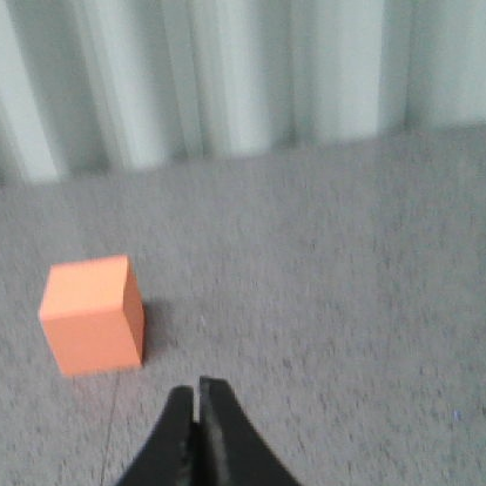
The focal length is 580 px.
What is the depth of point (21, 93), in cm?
65.5
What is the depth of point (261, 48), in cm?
63.6
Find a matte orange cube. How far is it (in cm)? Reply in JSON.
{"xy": [90, 310], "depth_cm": 40.1}
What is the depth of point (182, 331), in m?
0.458
